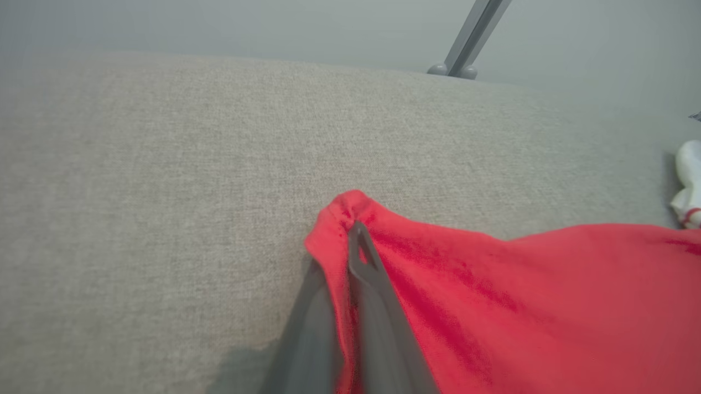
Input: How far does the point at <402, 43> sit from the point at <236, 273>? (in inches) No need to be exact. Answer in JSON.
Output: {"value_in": 20}
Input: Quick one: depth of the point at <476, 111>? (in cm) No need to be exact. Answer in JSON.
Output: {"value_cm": 22}
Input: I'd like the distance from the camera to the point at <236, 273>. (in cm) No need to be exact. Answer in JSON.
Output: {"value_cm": 10}
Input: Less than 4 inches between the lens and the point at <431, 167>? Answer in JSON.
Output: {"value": false}
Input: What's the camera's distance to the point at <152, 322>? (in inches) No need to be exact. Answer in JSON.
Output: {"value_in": 3}
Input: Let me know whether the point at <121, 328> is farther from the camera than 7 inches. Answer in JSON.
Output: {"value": false}
